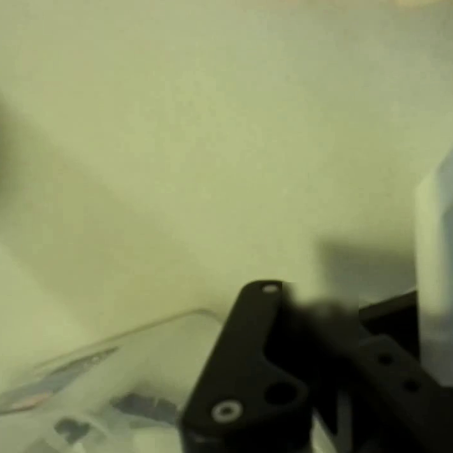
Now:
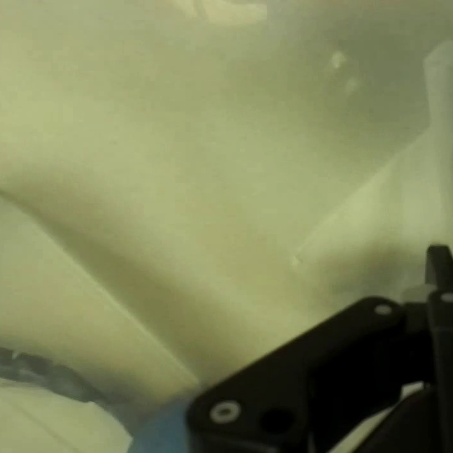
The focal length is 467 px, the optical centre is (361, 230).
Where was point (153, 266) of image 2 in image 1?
hidden
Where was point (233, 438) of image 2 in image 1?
on the gripper
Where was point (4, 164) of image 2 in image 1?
[199, 290]
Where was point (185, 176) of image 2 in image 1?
hidden
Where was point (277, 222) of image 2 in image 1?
hidden
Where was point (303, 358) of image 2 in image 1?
on the gripper
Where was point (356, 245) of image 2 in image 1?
out of view
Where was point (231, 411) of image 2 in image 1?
on the gripper
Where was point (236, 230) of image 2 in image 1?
hidden
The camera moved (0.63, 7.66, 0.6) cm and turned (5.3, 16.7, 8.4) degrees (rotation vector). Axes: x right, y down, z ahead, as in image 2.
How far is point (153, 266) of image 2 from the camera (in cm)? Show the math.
Match in image 1: hidden, so can't triangulate
Depth: about 17.6 cm
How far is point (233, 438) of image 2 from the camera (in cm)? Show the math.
Match in image 1: it moves with the camera, so can't triangulate
Depth: about 8.1 cm
